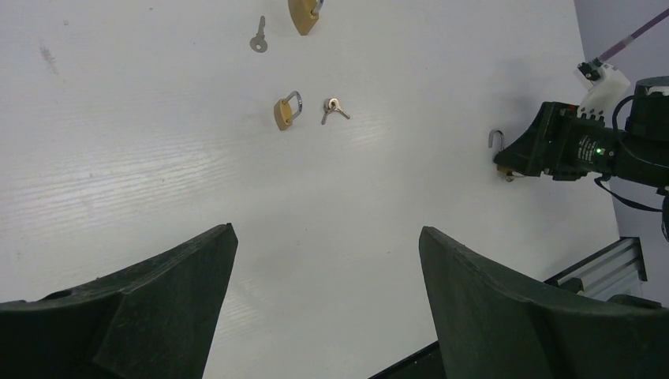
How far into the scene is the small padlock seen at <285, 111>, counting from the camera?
37.4 centimeters

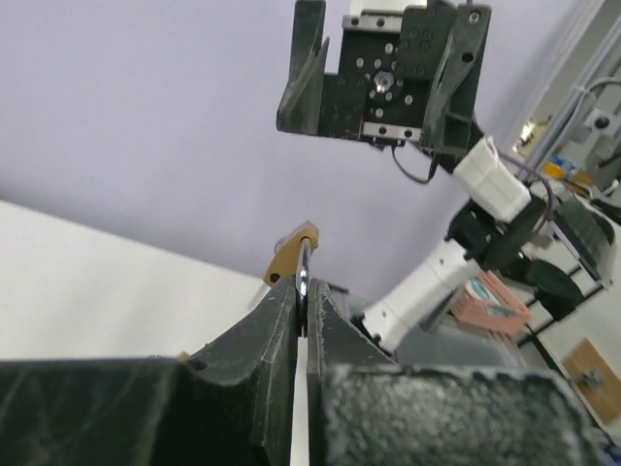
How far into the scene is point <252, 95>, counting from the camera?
78.8 centimeters

